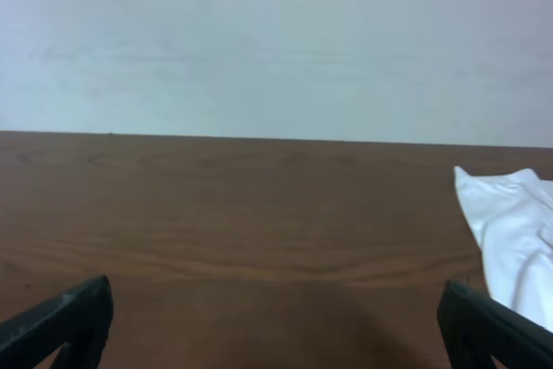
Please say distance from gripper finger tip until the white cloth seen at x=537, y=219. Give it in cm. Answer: About 43.1 centimetres
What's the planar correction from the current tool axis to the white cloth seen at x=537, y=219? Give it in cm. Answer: Right: 31.0 centimetres; down: 13.1 centimetres
